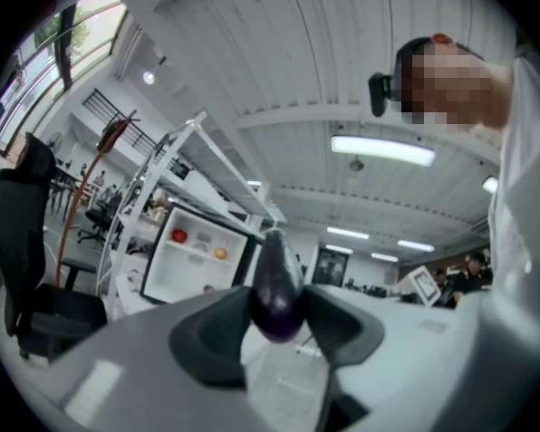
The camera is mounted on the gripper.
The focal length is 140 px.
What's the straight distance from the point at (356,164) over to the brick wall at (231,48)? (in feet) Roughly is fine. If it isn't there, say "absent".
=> absent
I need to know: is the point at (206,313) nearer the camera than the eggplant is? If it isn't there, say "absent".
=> Yes.
